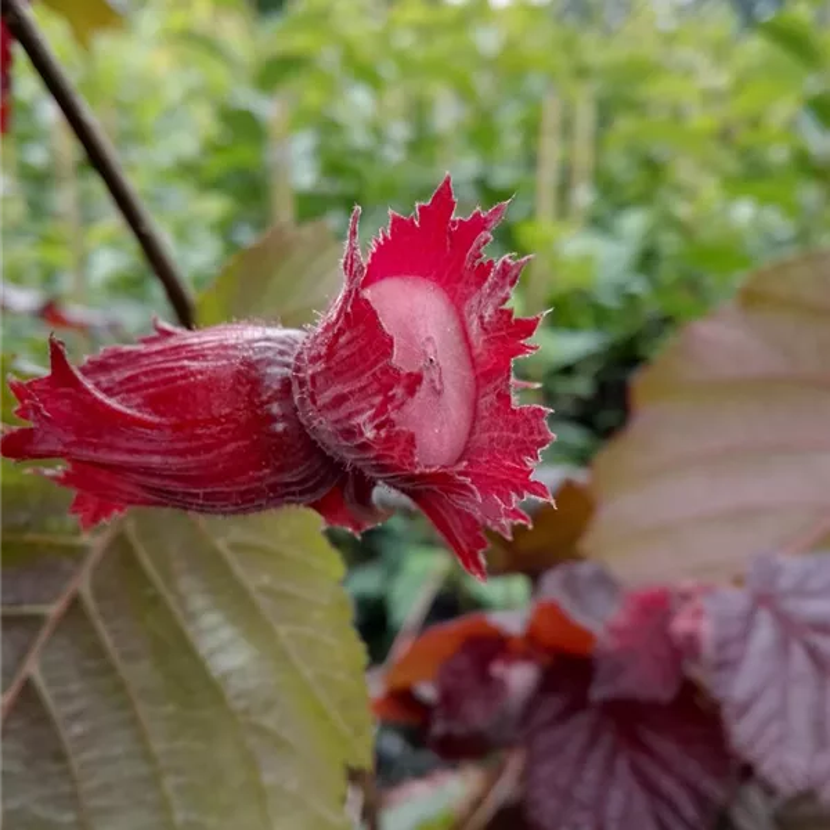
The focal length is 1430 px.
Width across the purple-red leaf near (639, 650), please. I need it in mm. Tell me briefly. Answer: 22 mm or so.
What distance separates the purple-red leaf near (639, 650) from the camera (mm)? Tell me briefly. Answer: I'd say 277 mm.
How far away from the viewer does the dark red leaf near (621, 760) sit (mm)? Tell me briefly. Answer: 282 mm from the camera.
